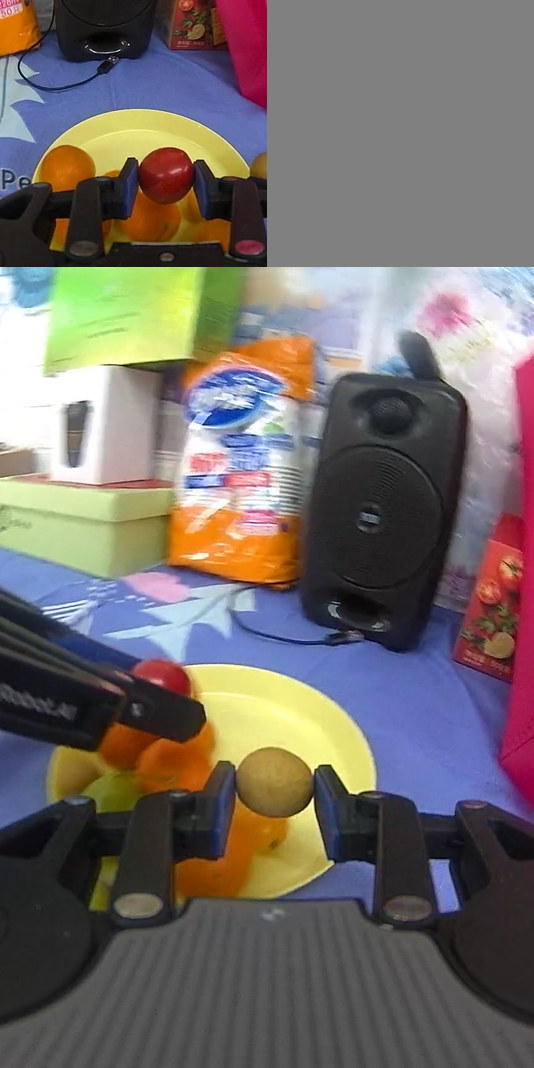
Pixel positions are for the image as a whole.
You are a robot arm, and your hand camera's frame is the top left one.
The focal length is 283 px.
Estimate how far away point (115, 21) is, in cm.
32.2
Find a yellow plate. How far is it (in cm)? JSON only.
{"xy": [155, 127], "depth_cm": 27.2}
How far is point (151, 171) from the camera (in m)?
0.134
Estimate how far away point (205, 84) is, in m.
0.346
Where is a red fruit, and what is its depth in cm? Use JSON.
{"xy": [165, 175], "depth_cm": 13.2}
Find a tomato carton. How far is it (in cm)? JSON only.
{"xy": [193, 9], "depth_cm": 36.7}
